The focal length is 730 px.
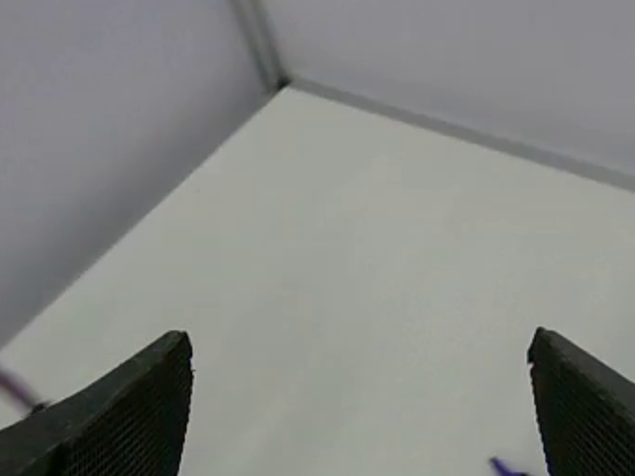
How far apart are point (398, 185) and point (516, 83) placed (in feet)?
0.533

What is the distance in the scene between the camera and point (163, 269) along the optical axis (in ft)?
2.606

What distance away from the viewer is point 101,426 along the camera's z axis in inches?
3.96

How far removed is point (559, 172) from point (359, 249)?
8.70 inches

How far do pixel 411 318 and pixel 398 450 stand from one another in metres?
0.130

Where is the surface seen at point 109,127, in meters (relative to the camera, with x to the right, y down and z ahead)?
(-0.238, -0.126, 0.858)

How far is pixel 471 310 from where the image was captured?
25.70 inches

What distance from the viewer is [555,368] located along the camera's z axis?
128 mm

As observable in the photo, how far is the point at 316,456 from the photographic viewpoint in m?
0.596

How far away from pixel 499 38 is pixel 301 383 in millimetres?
387

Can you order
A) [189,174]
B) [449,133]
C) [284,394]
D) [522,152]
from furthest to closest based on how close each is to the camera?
[189,174] > [449,133] > [522,152] > [284,394]

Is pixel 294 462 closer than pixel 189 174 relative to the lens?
Yes

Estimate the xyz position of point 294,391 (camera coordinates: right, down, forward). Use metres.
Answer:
(-0.020, 0.135, 0.645)

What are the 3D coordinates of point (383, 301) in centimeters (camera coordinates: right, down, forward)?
(6.3, 6.0, 68.6)

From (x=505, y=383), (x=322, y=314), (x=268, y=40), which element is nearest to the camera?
(x=505, y=383)

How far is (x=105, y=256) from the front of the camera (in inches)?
32.82

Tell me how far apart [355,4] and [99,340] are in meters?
0.454

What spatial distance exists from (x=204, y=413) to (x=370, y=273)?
20.4cm

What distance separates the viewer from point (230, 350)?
27.39 inches

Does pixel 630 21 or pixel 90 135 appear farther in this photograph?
pixel 90 135

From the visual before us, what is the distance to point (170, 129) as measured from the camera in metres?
0.924

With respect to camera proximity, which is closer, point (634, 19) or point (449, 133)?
point (634, 19)

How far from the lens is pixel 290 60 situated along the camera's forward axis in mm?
972
